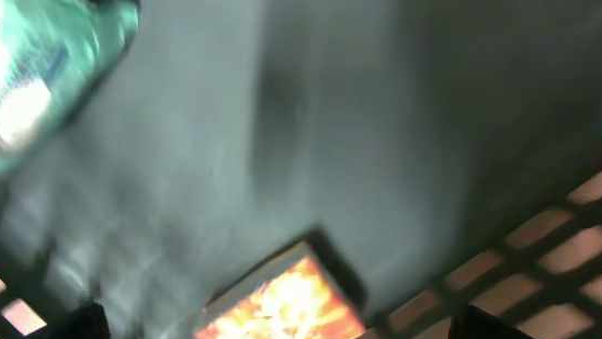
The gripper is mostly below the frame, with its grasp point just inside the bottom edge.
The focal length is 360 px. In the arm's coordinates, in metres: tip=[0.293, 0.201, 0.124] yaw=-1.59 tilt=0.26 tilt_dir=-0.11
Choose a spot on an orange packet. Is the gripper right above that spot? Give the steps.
Orange packet: pixel (281, 318)
Going straight down, the gripper lands at: (271, 222)
Offset right in the picture ≈ 0.006 m
Offset up in the picture ≈ -0.050 m
Picture right, in the arm's axes = (cos(yaw), sin(yaw)) = (cos(-1.59), sin(-1.59)) = (-0.019, -1.000)
Picture up, in the arm's axes = (-sin(yaw), cos(yaw)) = (1.000, -0.019)
Move = offset right · picture right + offset up · picture up = 0.006 · (-0.019, -1.000) + (-0.050) · (1.000, -0.019) = (-0.050, -0.005) m
Target = tip + move = (0.293, 0.201) + (-0.050, -0.005) = (0.243, 0.196) m
Length of the move = √((-0.050)² + (-0.005)²) = 0.050 m
Lined up (within 0.02 m)? 0.050 ≥ 0.02, so no
